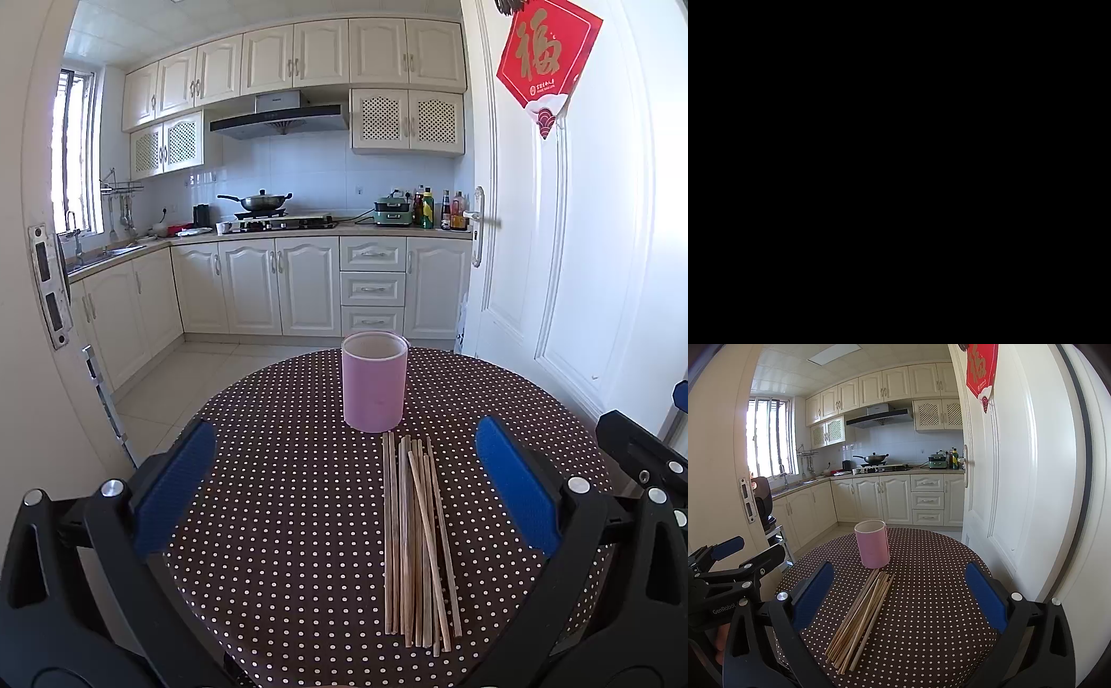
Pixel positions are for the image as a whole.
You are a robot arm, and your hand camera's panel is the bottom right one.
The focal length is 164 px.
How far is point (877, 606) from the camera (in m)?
0.275
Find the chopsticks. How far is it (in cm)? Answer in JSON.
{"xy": [861, 616], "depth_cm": 25.1}
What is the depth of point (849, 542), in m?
0.546
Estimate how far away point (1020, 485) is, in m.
0.329
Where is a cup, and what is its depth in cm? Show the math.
Position in the image: (872, 544)
Endpoints: (857, 546), (888, 542)
Apparent span = √((888 - 857)² + (546 - 542)²) = 31 px
Actual span ≈ 7.6 cm
Depth = focal length × actual span / apparent span = 164 × 7.6 / 31 = 40.2 cm
